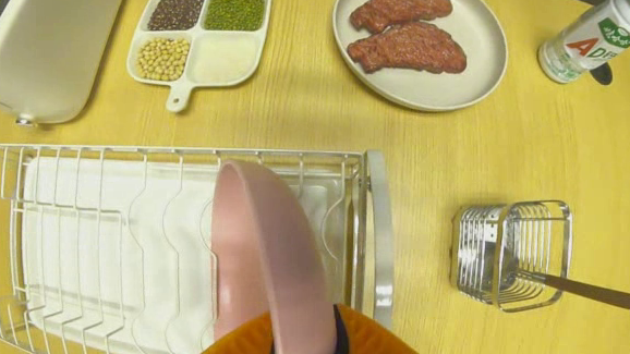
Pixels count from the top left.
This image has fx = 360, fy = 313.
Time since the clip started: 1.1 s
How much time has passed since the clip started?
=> 1.1 s have passed since the clip started.
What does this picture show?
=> A top-down view of a light wooden table with a wire dish rack, a divided dish of beans or grains, a plate of reddish-brown meat-like pieces, a can and a wire basket holding a utensil, with a pink object in front of the camera.
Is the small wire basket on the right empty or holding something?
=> Holding a utensil
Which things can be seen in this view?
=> A wire rack with a white tray, a divided dish, a plate of meat-like pieces, a can, a wire basket with a utensil, a pale container and a pink object.
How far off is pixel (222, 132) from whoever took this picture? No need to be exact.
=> 0.34 m or so.
